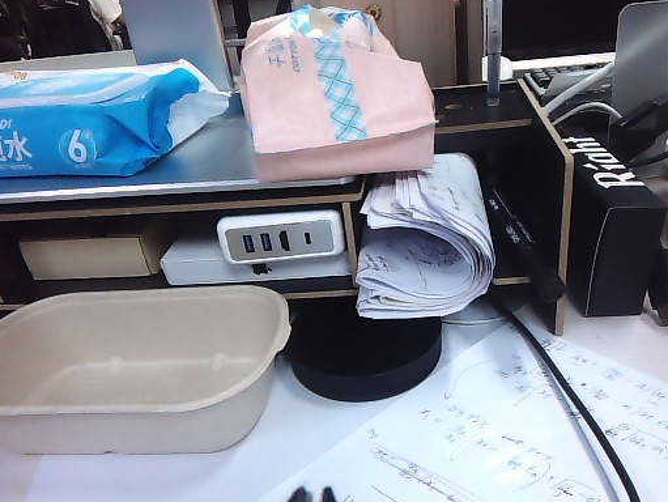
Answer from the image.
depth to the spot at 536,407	32.3 centimetres
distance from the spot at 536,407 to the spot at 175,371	22.8 centimetres
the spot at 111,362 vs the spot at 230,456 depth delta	8.2 centimetres
